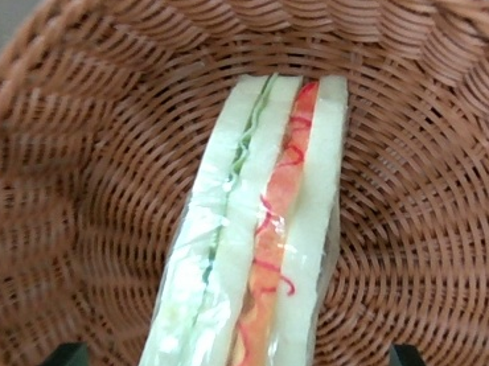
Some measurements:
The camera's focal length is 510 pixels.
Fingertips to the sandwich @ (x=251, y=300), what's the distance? Around 0.9in.
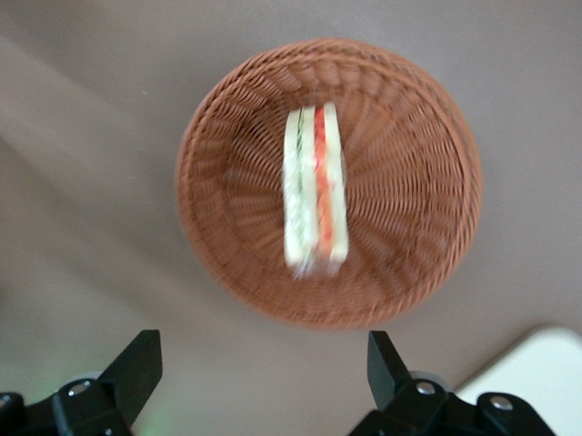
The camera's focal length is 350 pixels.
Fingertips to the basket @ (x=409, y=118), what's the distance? Around 10.2in.
